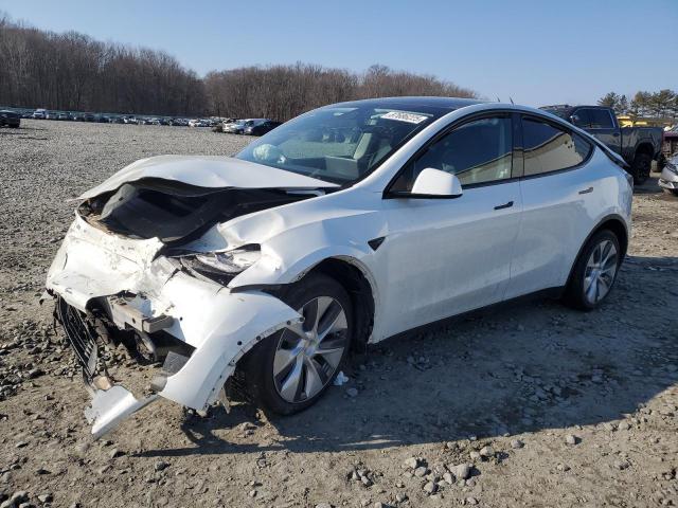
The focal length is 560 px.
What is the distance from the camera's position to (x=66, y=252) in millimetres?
3369

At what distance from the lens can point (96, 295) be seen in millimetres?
2846

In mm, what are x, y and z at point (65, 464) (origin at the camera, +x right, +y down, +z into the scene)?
(-1267, 973, 2584)

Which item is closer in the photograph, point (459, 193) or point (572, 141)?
point (459, 193)

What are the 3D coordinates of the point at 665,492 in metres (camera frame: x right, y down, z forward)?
(1.52, 1.11, 2.60)

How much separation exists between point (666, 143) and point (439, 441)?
18.7 m

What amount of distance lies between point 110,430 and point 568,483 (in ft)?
7.12

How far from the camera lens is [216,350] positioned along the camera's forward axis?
2480 millimetres

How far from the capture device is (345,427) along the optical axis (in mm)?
2990

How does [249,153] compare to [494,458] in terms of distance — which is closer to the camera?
[494,458]

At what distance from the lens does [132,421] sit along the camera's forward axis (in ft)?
9.68

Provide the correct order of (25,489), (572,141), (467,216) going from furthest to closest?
(572,141)
(467,216)
(25,489)

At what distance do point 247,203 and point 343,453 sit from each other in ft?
4.56

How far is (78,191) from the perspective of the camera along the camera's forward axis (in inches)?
408

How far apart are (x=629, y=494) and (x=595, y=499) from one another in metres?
0.18

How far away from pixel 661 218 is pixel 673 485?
836 centimetres

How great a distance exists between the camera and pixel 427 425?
3.06 metres

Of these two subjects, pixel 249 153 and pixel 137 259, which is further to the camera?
pixel 249 153

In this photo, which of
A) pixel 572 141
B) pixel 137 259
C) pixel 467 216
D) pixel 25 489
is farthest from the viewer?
pixel 572 141

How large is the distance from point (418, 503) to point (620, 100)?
7813 cm

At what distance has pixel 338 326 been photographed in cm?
313

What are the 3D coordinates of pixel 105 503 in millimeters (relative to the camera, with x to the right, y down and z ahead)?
(-987, 1055, 2361)

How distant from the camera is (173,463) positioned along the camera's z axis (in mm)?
2635
